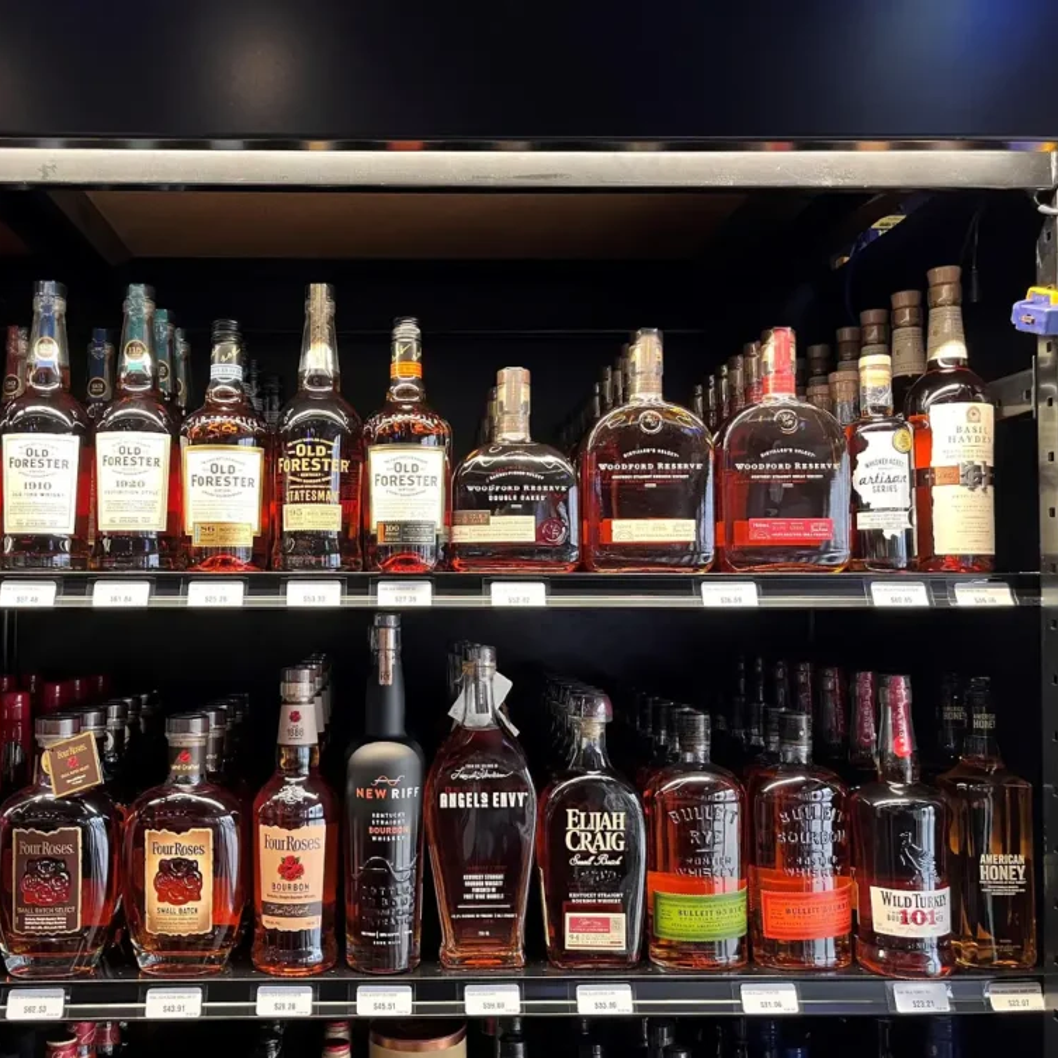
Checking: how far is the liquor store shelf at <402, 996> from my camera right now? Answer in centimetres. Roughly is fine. The liquor store shelf at <402, 996> sits about 130 centimetres away.
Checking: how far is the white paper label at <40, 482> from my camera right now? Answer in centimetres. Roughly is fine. The white paper label at <40, 482> sits about 135 centimetres away.
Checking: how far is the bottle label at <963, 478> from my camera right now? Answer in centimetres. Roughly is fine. The bottle label at <963, 478> sits about 135 centimetres away.
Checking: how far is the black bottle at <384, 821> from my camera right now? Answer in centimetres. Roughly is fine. The black bottle at <384, 821> sits about 135 centimetres away.
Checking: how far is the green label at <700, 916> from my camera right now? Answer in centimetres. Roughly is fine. The green label at <700, 916> sits about 134 centimetres away.
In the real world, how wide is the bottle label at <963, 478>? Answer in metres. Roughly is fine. Something like 0.06 metres.
